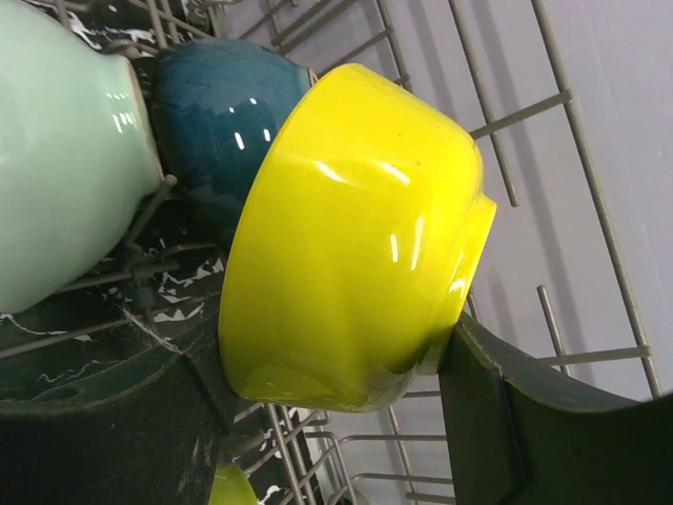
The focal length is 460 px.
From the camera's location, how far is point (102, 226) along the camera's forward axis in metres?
0.172

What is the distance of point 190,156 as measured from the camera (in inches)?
8.49

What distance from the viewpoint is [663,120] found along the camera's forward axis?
0.631 ft

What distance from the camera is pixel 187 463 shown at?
0.095 metres

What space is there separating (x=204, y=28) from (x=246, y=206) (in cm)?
28.4

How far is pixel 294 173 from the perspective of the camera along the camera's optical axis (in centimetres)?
10.1

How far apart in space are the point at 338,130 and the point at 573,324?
0.185m

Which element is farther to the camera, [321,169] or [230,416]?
[230,416]

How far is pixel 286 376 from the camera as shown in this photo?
0.117m

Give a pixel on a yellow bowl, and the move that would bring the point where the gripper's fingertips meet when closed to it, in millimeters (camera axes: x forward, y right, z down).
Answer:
(360, 233), offset (-46, 4, -24)

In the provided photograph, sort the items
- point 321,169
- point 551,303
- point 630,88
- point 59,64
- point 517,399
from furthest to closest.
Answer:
point 551,303 > point 630,88 > point 59,64 > point 321,169 > point 517,399

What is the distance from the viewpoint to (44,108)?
14.9cm

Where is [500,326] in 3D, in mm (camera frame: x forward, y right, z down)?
(252, 93, 42)

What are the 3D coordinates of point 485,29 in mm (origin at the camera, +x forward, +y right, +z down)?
(230, 77, -114)

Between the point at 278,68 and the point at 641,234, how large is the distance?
19.4 cm

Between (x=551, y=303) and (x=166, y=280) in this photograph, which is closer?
(x=551, y=303)

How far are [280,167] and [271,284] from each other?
0.086 feet

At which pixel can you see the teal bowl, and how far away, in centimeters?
(217, 117), 22.0 centimeters

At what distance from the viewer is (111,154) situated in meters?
0.164
